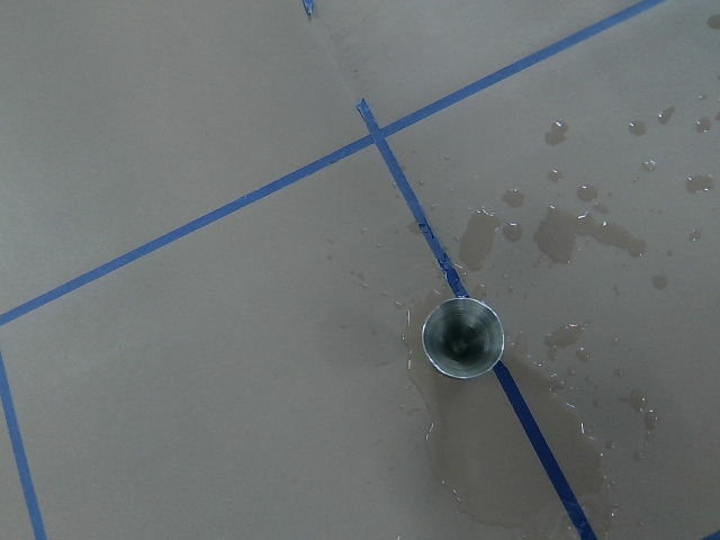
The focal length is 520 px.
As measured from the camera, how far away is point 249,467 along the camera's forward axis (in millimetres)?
425

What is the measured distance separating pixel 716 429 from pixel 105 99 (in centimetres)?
61.3

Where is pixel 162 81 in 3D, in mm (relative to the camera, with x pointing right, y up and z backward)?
(-198, 192, -523)

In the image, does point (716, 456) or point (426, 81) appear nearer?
point (716, 456)

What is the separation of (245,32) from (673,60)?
0.396 metres

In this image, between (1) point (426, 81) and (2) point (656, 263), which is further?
(1) point (426, 81)

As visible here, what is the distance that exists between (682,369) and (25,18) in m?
0.725

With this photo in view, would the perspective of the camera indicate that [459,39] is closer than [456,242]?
No

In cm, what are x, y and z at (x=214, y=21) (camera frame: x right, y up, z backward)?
(-14.8, 25.5, -53.0)

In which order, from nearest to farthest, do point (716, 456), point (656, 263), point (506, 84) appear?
point (716, 456), point (656, 263), point (506, 84)

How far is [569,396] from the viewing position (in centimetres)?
40.2

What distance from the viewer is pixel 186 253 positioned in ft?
1.562

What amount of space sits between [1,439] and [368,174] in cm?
40.1

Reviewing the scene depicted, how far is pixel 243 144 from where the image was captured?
1.619 feet

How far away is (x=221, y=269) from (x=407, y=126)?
0.695 ft

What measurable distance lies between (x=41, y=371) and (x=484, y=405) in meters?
0.390

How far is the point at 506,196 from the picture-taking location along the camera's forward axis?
446mm

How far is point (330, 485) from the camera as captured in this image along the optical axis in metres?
0.412

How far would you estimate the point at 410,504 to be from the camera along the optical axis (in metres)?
0.401

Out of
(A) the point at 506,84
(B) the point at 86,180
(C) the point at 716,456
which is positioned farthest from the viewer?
(B) the point at 86,180

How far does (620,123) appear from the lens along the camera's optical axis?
44.6 cm

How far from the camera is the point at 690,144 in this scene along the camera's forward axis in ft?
1.422

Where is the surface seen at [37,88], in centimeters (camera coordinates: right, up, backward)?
(-33.7, 19.3, -54.3)
